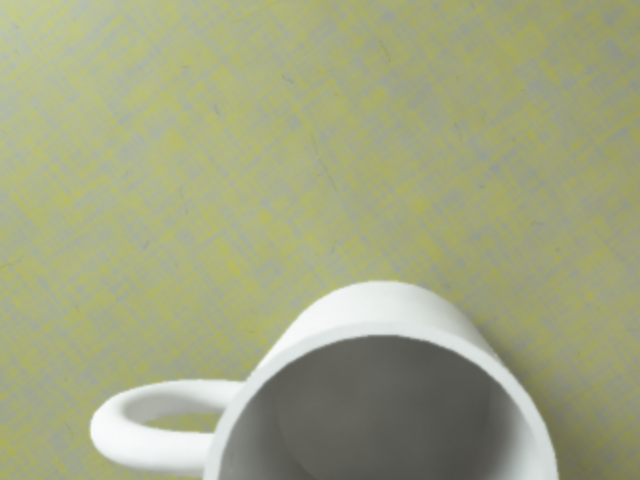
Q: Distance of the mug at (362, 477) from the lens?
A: I'd estimate 25.0 cm.
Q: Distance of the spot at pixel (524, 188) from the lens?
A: I'd estimate 24.6 cm.
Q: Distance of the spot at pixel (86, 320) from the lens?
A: I'd estimate 26.0 cm.
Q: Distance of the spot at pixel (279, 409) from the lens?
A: I'd estimate 25.1 cm.
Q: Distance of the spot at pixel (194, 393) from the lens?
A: I'd estimate 22.8 cm.
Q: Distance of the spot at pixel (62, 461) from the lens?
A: I'd estimate 26.2 cm.
